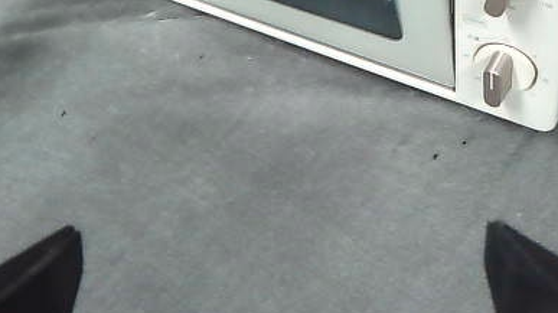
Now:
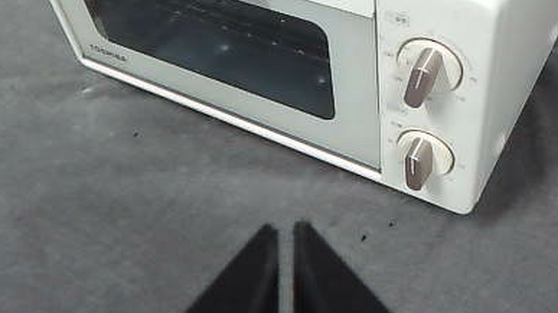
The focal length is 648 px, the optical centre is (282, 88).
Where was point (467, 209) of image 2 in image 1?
[550, 126]
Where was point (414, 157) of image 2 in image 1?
[493, 72]
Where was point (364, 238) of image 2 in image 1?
[435, 157]
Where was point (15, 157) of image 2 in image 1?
[86, 81]
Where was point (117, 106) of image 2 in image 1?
[182, 28]
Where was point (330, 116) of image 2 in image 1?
[398, 35]
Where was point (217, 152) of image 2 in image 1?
[283, 72]
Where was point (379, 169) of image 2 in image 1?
[453, 86]
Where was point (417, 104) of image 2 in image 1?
[498, 13]
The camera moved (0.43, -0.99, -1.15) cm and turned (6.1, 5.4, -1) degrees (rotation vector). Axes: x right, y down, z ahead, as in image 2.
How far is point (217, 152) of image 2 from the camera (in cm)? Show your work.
Match in image 1: (283, 72)
Lens distortion: small
Without the rotation = (283, 72) rotated by (-6.1, -5.4, 1) degrees = (221, 141)
Shift in y = 141 - 152 = -11 px
Pixels from centre = 141 - 88 = 53 px
Depth = (focal length · move down - pixels from centre · move ahead) / shift = (648 · (-0.99) - 53 · (-1.15)) / (-11) = (-641.52 - (-60.95)) / (-11) = -580.57 / (-11) = 52.8 cm
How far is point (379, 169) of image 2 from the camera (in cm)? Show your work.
Match in image 1: (453, 86)
Lens distortion: small
Without the rotation = (453, 86) rotated by (-6.1, -5.4, 1) degrees = (389, 157)
Shift in y = 157 - 169 = -12 px
Pixels from centre = 157 - 88 = 69 px
Depth = (focal length · move down - pixels from centre · move ahead) / shift = (648 · (-0.99) - 69 · (-1.15)) / (-12) = (-641.52 - (-79.35)) / (-12) = -562.17 / (-12) = 46.8 cm
